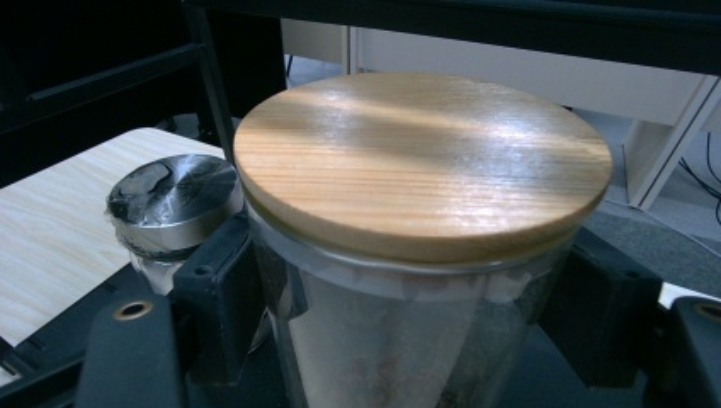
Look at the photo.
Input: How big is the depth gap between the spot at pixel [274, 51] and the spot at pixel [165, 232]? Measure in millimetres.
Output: 1045 mm
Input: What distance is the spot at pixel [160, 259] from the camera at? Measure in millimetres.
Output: 155 mm
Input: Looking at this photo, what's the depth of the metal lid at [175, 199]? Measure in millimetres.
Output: 156 mm
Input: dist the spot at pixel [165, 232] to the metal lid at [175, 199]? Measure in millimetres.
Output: 16 mm
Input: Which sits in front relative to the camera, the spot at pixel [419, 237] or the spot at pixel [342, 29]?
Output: the spot at pixel [419, 237]
